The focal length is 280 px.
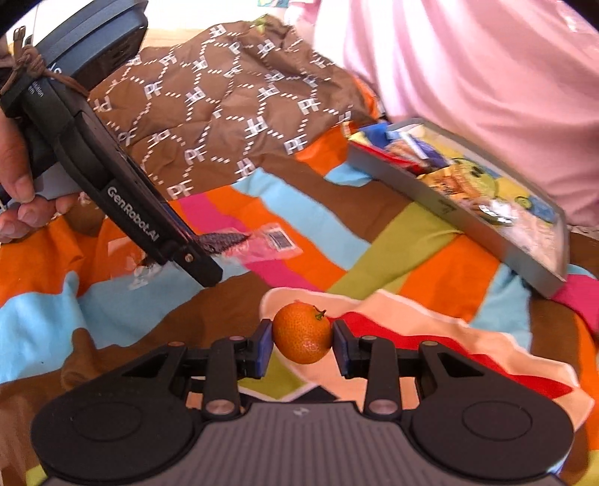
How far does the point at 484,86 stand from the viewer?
369 mm

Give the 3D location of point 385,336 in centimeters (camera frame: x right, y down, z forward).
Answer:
(7.4, 6.8, 23.4)

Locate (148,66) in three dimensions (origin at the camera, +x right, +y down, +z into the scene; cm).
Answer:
(-25.8, -32.5, 32.8)

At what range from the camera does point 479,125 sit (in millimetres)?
402

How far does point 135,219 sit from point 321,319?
0.099 metres

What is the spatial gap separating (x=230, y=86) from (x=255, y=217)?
10.23 inches

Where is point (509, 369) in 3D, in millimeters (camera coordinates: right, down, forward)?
(192, 101, 189)

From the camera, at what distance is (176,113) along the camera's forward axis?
363 millimetres

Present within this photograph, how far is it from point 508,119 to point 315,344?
536 millimetres

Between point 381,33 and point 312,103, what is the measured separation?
0.274 meters

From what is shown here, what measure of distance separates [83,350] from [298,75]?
1.551 ft

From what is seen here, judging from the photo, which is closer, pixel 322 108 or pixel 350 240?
pixel 350 240

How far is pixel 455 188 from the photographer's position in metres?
0.318

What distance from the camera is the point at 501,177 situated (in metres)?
0.406

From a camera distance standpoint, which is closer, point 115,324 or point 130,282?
point 115,324

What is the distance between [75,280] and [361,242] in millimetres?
282

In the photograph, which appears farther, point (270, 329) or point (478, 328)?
point (478, 328)

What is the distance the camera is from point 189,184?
315 mm

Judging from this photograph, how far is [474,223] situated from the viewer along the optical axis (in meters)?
0.279

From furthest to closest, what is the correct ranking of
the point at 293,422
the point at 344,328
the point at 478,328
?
the point at 478,328 → the point at 344,328 → the point at 293,422

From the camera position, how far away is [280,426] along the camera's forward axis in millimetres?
50

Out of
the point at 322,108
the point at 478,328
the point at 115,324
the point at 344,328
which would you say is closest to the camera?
the point at 344,328

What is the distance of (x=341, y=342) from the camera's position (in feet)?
0.357
